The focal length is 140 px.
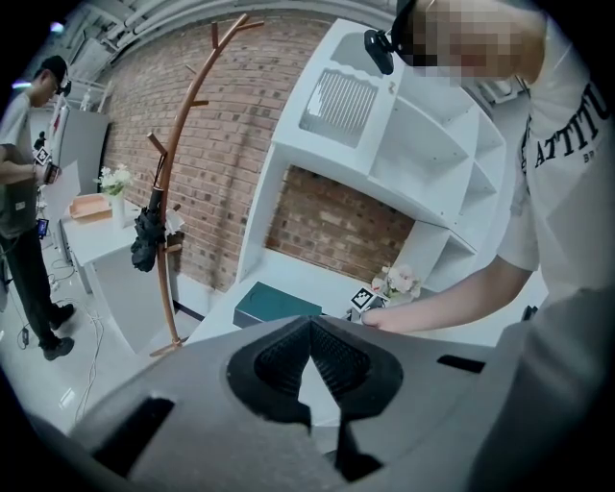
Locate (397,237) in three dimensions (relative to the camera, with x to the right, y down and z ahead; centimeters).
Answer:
(51.8, -4.7, 76.4)

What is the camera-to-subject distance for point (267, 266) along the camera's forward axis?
28.25 inches

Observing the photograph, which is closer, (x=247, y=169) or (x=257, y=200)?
(x=257, y=200)

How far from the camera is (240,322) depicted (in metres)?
0.357

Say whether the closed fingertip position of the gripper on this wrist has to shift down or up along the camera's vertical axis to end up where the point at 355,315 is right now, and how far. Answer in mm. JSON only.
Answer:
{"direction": "down", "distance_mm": 128}

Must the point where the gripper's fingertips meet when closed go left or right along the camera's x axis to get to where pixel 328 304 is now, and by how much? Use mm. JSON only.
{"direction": "right", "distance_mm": 82}

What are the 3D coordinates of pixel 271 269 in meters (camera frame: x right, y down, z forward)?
(-0.181, 0.118, 0.709)

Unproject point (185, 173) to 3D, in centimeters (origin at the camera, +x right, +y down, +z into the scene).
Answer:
(-73.1, -43.7, 66.8)

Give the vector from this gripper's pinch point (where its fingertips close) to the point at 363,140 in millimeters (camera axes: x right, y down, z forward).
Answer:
(151, -352, 235)

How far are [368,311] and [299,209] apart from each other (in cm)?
56.7

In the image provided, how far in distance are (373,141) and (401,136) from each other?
1.121 feet

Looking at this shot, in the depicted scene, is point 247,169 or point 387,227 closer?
point 247,169

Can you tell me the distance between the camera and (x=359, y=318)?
332 millimetres

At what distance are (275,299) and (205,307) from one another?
0.924m

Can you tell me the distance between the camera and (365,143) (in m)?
0.347

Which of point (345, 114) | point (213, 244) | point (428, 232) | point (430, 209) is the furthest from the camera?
point (213, 244)

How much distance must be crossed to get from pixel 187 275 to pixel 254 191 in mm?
799

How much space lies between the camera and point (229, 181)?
691 millimetres

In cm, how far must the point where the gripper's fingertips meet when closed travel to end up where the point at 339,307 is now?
56.0

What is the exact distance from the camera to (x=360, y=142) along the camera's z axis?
1.134 ft

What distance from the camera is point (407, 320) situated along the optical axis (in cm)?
27.7

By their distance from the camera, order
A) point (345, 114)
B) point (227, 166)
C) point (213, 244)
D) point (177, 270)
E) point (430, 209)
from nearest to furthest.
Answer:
point (345, 114) → point (430, 209) → point (227, 166) → point (213, 244) → point (177, 270)

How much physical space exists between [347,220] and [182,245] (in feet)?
3.524

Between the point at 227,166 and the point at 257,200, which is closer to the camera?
the point at 257,200

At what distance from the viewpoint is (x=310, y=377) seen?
0.987 feet

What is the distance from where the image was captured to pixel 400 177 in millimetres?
590

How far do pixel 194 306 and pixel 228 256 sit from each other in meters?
0.630
